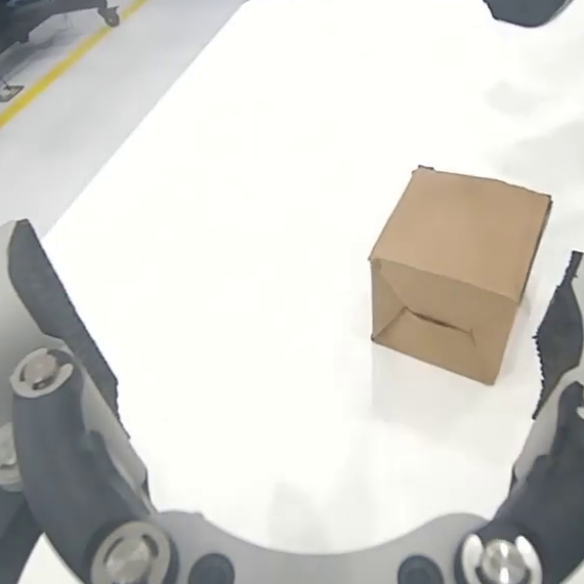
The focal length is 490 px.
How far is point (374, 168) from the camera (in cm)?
43.6
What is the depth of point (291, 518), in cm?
24.8
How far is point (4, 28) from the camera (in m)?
2.267
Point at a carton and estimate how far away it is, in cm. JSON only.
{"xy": [456, 287], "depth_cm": 24.5}
